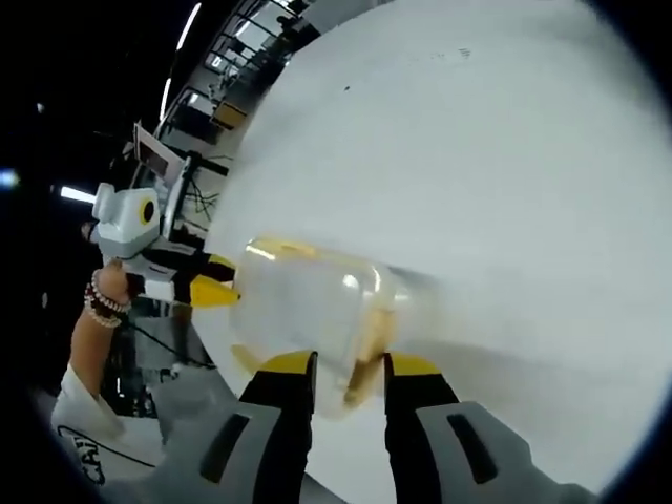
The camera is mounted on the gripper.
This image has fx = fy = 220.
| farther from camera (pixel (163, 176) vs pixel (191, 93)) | pixel (191, 93) |
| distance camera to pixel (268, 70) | 340.5 cm |
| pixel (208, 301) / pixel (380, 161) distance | 22.9 cm |
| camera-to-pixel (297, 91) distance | 45.9 cm |
